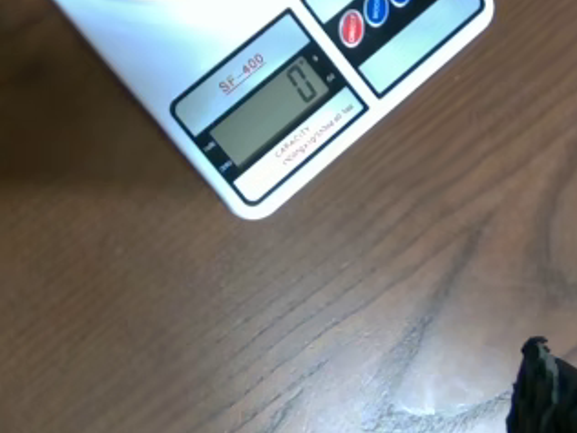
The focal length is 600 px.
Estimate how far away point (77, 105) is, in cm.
26.4
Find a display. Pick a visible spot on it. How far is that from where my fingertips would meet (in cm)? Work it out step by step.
Where the fingertips would meet: at (244, 387), depth: about 9.5 cm
Display: at (294, 88), depth: about 25.3 cm
Forward = object depth - fingertip depth = 25.3 - 9.5 = 15.8 cm
Right of the fingertips: about 2.0 cm
Down from the fingertips: about -7.1 cm
Straight-line distance = sqrt(forward^2 + right^2 + down^2) = sqrt(15.8^2 + 2.0^2 + (-7.1)^2) = 17.4 cm
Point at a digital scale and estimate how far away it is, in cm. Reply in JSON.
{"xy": [271, 42], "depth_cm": 25.1}
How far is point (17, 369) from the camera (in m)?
0.251
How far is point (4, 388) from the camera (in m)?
0.250
